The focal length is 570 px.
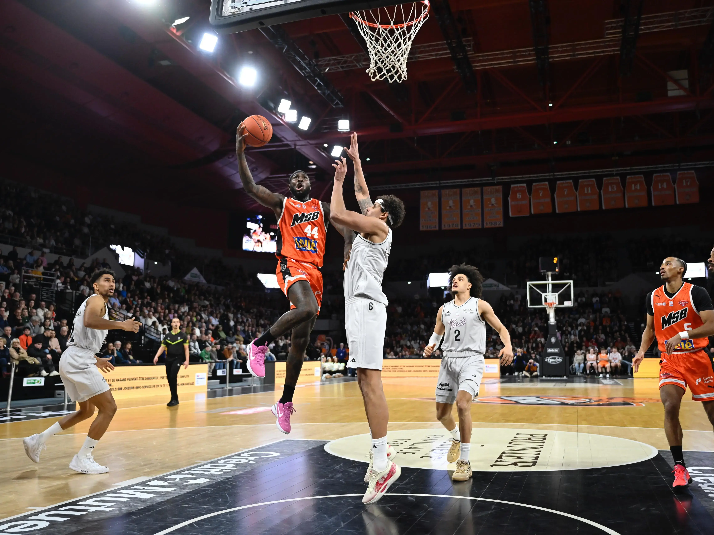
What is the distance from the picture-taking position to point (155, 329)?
18715mm

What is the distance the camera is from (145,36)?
13.7 meters

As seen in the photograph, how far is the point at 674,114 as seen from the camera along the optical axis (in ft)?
63.0

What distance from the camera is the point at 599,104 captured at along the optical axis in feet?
57.8

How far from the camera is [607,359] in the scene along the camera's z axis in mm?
20801

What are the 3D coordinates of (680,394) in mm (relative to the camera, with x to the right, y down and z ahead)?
(2745, 1081, 4816)

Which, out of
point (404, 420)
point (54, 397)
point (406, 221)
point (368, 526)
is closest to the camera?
point (368, 526)

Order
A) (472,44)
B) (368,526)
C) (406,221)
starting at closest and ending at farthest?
1. (368,526)
2. (472,44)
3. (406,221)

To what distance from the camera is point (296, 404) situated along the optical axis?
40.0ft

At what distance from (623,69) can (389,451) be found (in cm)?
1543

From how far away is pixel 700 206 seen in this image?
89.1 ft

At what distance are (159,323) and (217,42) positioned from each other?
30.3ft

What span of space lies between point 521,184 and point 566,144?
7.85ft

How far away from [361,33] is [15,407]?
9662mm

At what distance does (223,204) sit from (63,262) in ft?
29.4

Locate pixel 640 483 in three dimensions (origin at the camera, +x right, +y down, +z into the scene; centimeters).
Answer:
(232, 177, 465)

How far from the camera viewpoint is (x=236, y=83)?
16135 mm

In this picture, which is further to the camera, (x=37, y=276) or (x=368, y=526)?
(x=37, y=276)

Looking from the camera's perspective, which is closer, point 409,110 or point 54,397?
point 54,397

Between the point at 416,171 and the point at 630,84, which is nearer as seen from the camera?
the point at 630,84

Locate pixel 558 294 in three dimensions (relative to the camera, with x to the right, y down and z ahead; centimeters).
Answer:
(738, 99, 2088)

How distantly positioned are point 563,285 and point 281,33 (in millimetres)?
15292

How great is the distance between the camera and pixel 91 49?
14411mm
